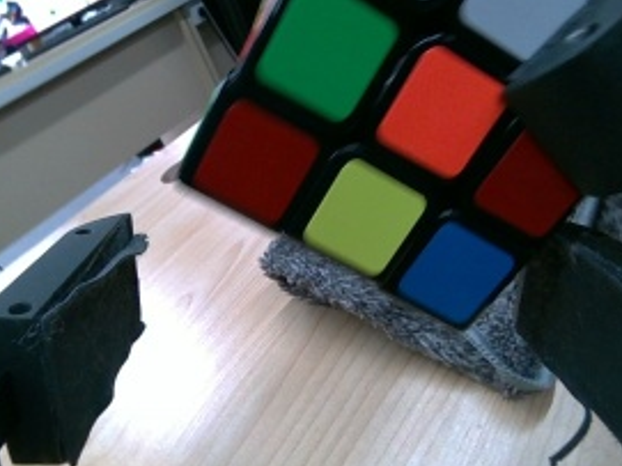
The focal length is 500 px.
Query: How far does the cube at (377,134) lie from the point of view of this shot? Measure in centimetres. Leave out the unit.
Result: 8.7
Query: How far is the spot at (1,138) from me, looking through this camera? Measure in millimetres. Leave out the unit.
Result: 1377
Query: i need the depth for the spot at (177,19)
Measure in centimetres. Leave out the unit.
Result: 179.2
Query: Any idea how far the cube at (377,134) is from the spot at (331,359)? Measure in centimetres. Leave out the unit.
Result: 15.0
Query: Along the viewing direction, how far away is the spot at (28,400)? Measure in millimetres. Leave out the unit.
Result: 67
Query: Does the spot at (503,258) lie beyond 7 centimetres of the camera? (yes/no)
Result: yes
